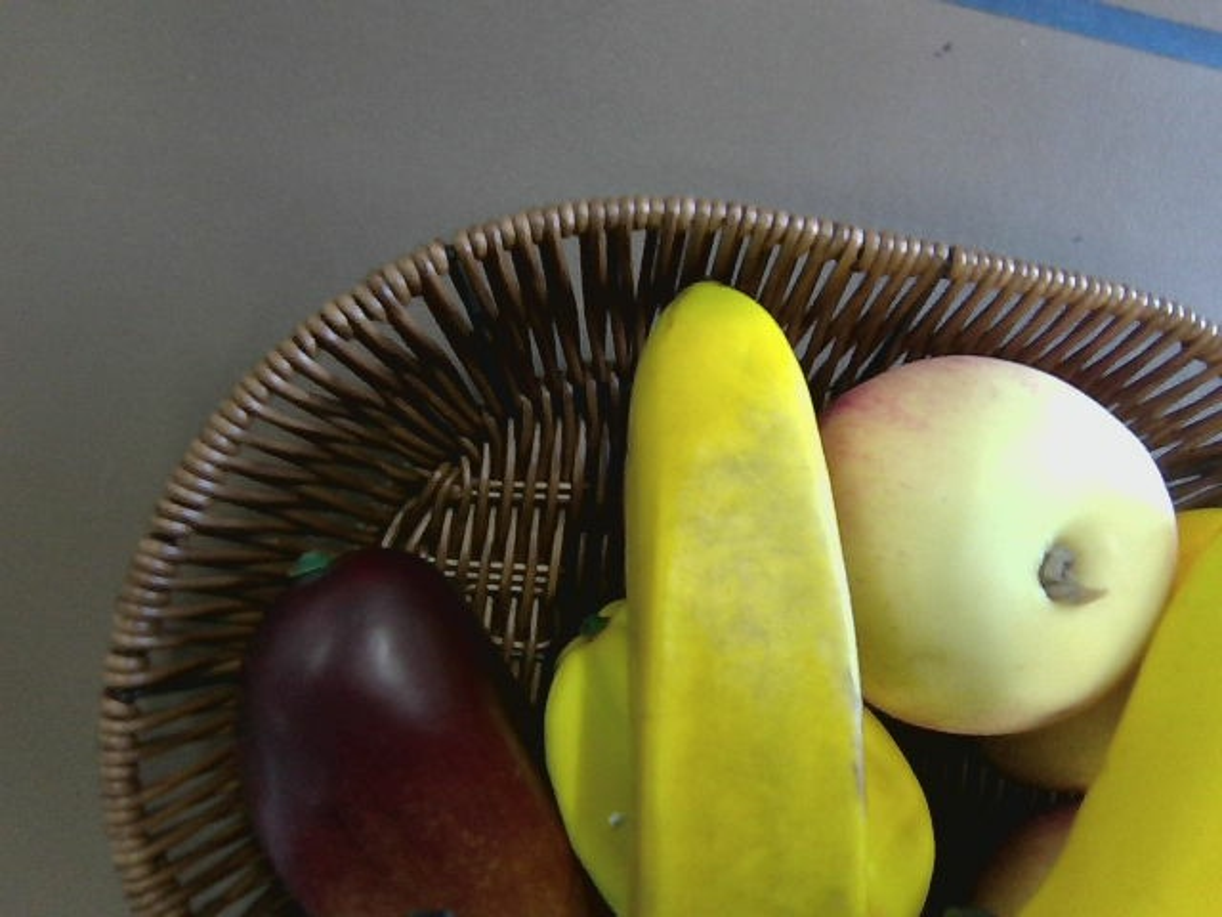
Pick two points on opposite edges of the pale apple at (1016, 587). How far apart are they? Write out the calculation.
Physical size ≈ 7.4 cm
Edges: (978, 358), (1039, 725)
Size in the image = √((1039 - 978)² + (725 - 358)²) = 372 px
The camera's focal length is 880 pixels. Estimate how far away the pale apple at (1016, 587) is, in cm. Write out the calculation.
Distance from the camera = focal length × physical size / size in the image = 880 × 7.4 / 372 = 17.5 cm
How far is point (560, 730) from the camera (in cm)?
18.0
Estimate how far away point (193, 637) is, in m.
0.184
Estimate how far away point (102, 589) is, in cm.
21.6
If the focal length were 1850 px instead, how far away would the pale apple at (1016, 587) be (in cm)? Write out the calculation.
Distance from the camera = focal length × physical size / size in the image = 1850 × 7.4 / 372 = 36.8 cm
